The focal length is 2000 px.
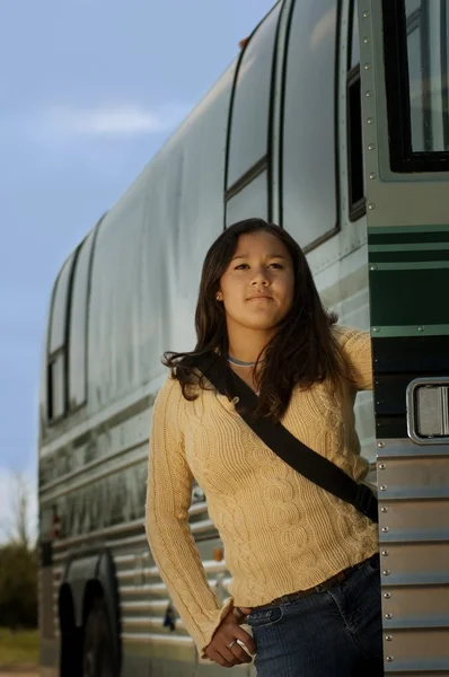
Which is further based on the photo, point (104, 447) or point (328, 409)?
point (104, 447)

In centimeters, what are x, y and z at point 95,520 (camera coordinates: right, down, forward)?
(-85, 120, 1316)

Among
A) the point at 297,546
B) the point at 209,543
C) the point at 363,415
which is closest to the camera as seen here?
the point at 297,546

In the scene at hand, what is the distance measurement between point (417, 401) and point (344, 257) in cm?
189

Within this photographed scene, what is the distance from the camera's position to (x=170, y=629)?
1077 cm

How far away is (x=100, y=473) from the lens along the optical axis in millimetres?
12829

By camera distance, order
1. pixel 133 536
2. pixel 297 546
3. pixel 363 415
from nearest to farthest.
pixel 297 546 → pixel 363 415 → pixel 133 536

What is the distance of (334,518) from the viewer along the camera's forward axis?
5.14 meters

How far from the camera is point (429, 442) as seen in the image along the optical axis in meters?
5.33

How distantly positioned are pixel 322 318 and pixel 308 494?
1.70ft

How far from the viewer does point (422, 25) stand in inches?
225

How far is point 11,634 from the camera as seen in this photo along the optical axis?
41.4 metres

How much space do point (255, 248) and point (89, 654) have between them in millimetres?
8460

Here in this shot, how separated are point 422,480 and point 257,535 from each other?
0.48 m

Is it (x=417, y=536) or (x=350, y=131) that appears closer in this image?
(x=417, y=536)

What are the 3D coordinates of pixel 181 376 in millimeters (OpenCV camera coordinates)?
(-118, 102, 5418)

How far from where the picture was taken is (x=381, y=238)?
17.8ft

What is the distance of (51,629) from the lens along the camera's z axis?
15.0m

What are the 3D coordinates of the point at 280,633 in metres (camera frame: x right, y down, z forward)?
(0.14, 0.74, 5.05)

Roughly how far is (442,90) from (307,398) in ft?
3.27

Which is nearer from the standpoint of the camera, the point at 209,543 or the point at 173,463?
the point at 173,463

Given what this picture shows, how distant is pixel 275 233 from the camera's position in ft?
18.2

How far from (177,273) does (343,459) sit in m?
5.33
